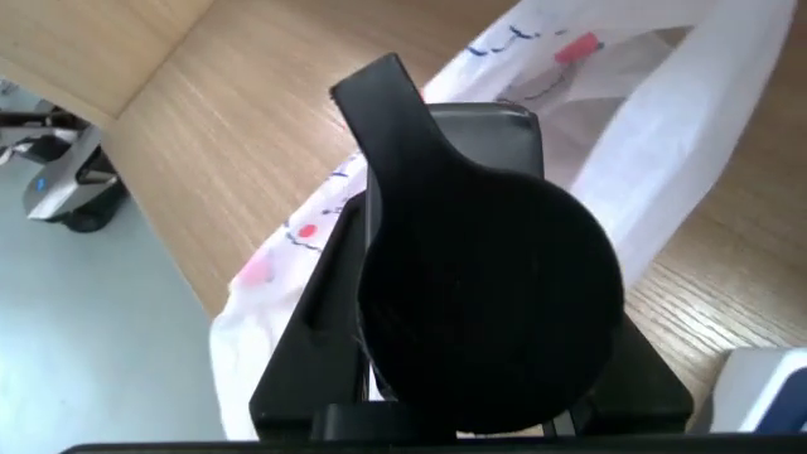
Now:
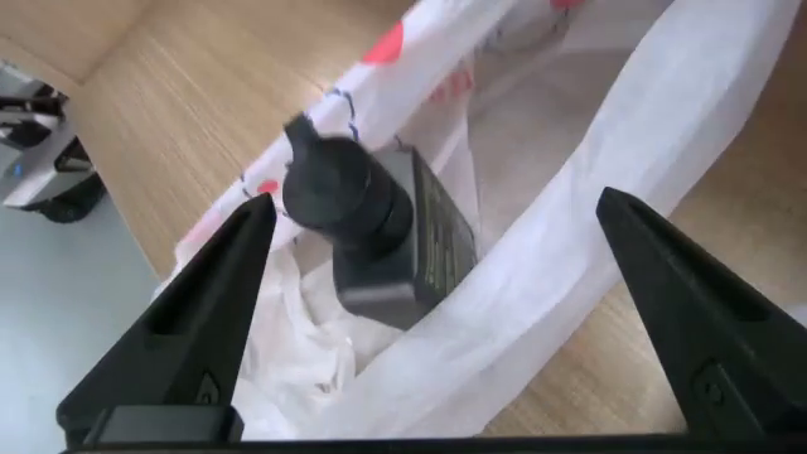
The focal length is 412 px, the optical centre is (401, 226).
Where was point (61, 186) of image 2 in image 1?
[82, 197]
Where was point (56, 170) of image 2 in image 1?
[77, 183]
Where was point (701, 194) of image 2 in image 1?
[694, 234]
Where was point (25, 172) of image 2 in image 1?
[48, 185]
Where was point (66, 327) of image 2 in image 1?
[93, 333]
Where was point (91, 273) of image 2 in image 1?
[114, 280]
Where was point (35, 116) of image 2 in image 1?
[55, 131]
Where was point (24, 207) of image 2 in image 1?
[47, 219]
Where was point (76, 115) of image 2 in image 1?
[110, 146]
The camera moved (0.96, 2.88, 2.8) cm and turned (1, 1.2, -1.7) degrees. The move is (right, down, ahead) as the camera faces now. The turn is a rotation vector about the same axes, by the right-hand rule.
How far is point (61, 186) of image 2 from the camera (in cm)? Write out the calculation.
Match in image 1: (82, 197)
Lens distortion: small
Corrected for the turn = (82, 197) rotated by (-1, -1.2, 1.7) degrees = (69, 194)
Disparity in x = 69 − 61 = 8 px, too small to triangulate
Depth ≈ 145.8 cm
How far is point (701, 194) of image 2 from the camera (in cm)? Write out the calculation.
Match in image 1: (694, 234)
Lens distortion: small
Corrected for the turn = (694, 234) rotated by (-1, -1.2, 1.7) degrees = (681, 249)
Disparity in y = 249 − 194 = 55 px
Pixels from centre = 249 − 226 = 23 px
Depth = (focal length × move down − pixels from centre × move ahead) / disparity = (412 × 2.88 − 23 × 2.8) / 55 = (1186.56 − 64.4) / 55 = 1122.16 / 55 = 20.4 cm
